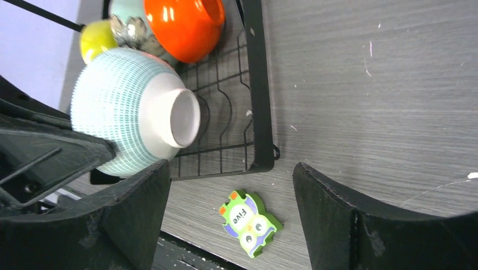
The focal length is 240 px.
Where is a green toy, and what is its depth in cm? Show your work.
Position in the image: (251, 225)
Edges: (229, 200), (268, 242)
Span in the image = √((268 - 229)² + (242 - 200)²) = 57 px
Physical span ≈ 6.5 cm
Depth = focal length · physical span / span in the image = 240 · 6.5 / 57 = 27.4 cm
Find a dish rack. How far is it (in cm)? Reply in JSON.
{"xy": [244, 129], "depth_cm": 29.6}
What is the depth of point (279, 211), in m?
0.280
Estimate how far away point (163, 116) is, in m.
0.177
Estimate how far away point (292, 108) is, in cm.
28.8
